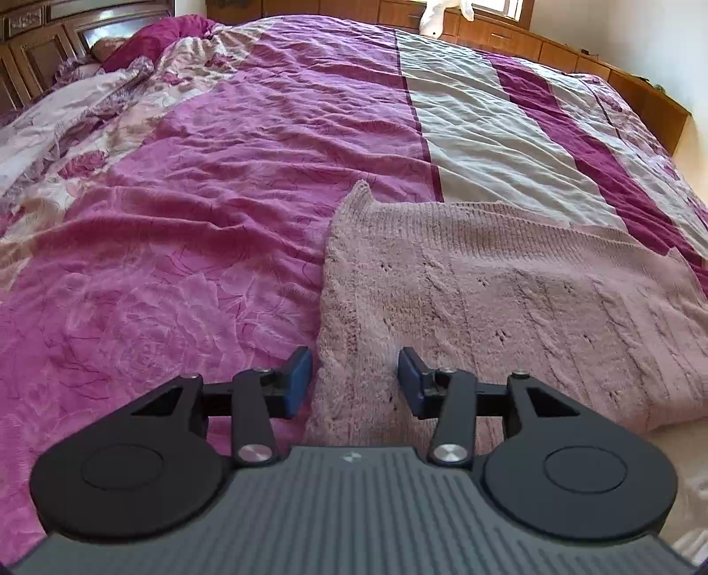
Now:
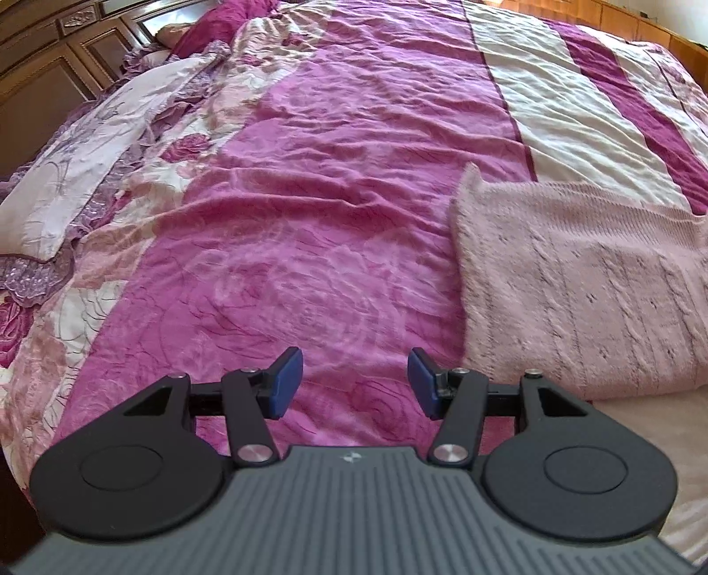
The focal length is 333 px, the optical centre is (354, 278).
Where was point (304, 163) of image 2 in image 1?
[184, 183]
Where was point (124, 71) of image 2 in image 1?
[54, 82]
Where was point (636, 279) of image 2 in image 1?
[565, 309]
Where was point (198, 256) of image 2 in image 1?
[60, 280]
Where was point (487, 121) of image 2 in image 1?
[394, 142]
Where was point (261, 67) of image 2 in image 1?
[178, 86]
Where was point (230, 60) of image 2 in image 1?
[152, 78]
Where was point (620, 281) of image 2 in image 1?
[542, 313]
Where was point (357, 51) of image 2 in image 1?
[276, 74]
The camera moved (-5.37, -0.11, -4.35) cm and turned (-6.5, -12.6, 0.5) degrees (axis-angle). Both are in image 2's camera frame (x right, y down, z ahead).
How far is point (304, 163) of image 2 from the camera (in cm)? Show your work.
Same point in image 1: (184, 183)
Lens distortion: too large to triangulate
Depth ~ 38.1 cm
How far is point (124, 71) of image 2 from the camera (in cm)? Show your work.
Same point in image 1: (54, 82)
Lens distortion: too large to triangulate
Depth ~ 70.2 cm
